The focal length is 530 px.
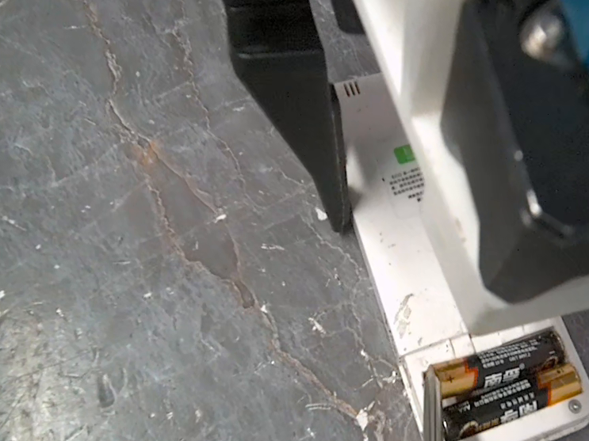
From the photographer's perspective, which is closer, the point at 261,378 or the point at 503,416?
the point at 503,416

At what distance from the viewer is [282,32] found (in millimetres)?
131

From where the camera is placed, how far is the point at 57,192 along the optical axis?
0.215 m

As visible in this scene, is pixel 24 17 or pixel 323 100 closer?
pixel 323 100

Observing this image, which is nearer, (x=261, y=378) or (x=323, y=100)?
(x=323, y=100)

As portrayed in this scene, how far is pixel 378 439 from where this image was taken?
159 mm

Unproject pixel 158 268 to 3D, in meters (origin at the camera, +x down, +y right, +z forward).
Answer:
(0.016, -0.042, 0.196)

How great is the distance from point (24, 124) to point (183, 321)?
9.5cm

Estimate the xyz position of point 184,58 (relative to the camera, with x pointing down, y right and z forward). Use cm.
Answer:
(-5.8, -3.9, 24.2)

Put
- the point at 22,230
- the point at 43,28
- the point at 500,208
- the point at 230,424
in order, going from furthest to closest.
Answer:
the point at 43,28 → the point at 22,230 → the point at 230,424 → the point at 500,208

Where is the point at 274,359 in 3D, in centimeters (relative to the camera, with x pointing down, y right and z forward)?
(4.2, -0.5, 17.6)

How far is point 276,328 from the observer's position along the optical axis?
7.12 inches

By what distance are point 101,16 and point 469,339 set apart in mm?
194

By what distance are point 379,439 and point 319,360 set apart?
3.1cm

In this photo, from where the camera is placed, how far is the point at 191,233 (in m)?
0.202

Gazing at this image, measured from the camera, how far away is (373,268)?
171 mm

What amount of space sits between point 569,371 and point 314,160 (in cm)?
9.6

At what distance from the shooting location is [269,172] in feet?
0.696

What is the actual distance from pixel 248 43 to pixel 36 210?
0.116 meters

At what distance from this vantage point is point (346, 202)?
0.179 meters

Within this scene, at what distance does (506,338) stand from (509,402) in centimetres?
1.9

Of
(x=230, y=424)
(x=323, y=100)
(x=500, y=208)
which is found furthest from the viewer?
(x=230, y=424)

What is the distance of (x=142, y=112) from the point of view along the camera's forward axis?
23.0 centimetres
